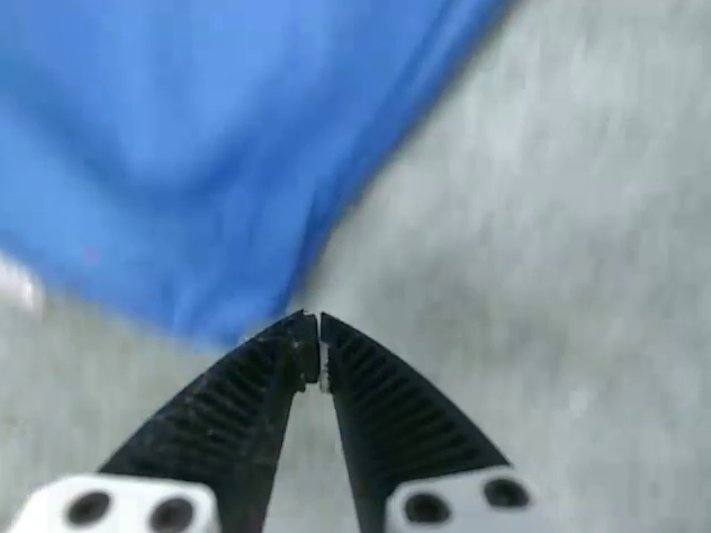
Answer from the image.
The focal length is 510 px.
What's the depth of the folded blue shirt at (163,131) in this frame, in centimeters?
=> 12.9 cm
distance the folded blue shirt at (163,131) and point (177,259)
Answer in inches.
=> 1.4 in
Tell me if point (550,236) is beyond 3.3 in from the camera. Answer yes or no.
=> yes
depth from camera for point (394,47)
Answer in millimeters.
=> 121 mm
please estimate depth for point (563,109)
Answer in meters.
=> 0.126 m
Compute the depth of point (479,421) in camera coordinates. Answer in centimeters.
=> 16.3 cm
